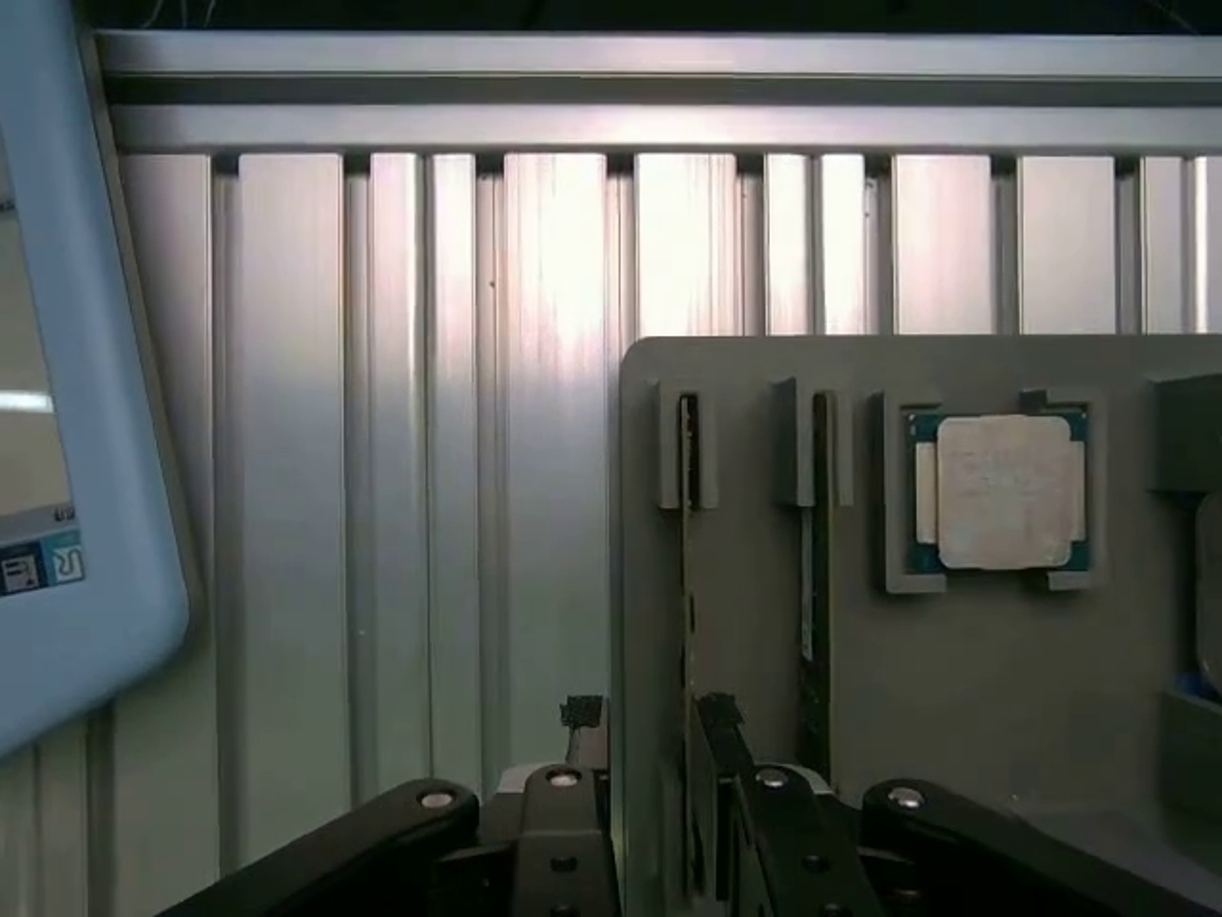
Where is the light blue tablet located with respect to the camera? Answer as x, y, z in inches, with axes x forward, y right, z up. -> (7.5, -5.2, -1.0)
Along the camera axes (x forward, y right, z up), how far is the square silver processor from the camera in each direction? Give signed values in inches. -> (8.3, 4.5, 0.0)
